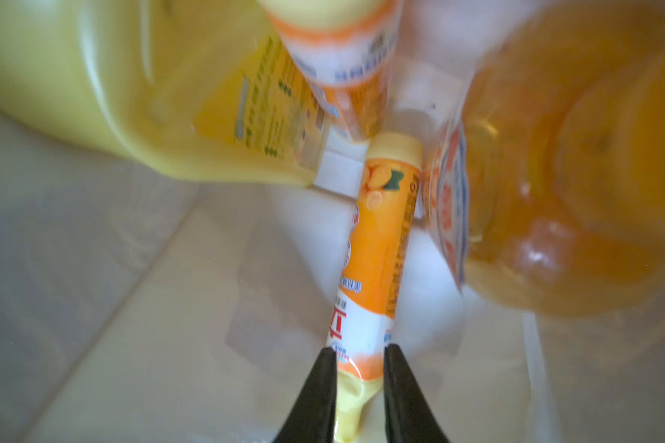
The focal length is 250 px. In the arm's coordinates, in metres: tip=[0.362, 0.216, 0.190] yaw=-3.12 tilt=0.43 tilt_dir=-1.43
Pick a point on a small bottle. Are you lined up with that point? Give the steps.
Small bottle: pixel (364, 307)
Going straight down, the gripper lands at: (368, 279)
Gap right in the image ≈ -0.003 m
Gap up in the image ≈ -0.020 m
Image right, in the arm's axes = (cos(yaw), sin(yaw)) = (cos(-3.12), sin(-3.12)) = (-1.000, -0.022)
Image up, in the arm's axes = (-sin(yaw), cos(yaw)) = (0.022, -1.000)
Move = gap right × image right + gap up × image up = -0.003 × (-1.000, -0.022) + (-0.020) × (0.022, -1.000) = (0.003, 0.020) m
Goal = tip + move = (0.362, 0.216) + (0.003, 0.020) = (0.365, 0.236) m
Length of the move = √(0.003² + 0.020²) = 0.02022 m
Lined up (within 0.02 m)? 0.02022 ≥ 0.02, so no
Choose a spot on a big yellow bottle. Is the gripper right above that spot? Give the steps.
Big yellow bottle: pixel (161, 79)
Going straight down, the gripper lands at: (368, 279)
Gap right in the image ≈ -0.058 m
Gap up in the image ≈ 0.088 m
Image right, in the arm's axes = (cos(yaw), sin(yaw)) = (cos(-3.12), sin(-3.12)) = (-1.000, -0.022)
Image up, in the arm's axes = (-sin(yaw), cos(yaw)) = (0.022, -1.000)
Move = gap right × image right + gap up × image up = -0.058 × (-1.000, -0.022) + 0.088 × (0.022, -1.000) = (0.060, -0.087) m
Goal = tip + move = (0.362, 0.216) + (0.060, -0.087) = (0.422, 0.129) m
Length of the move = √(0.060² + (-0.087)²) = 0.106 m
Lined up (within 0.02 m)? 0.106 ≥ 0.02, so no
